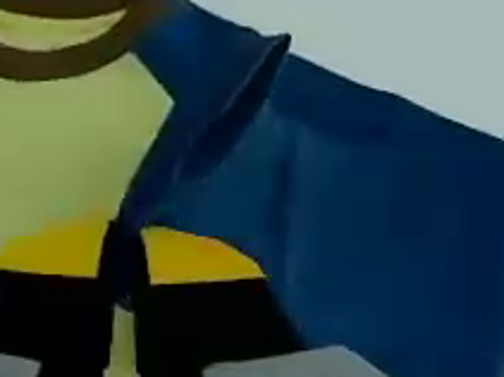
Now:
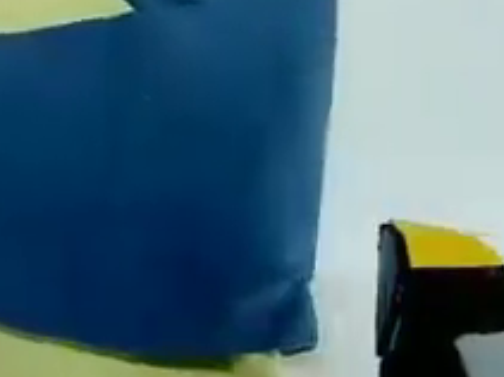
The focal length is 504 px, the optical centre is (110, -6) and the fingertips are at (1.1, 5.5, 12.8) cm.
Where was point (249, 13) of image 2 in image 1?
[291, 106]
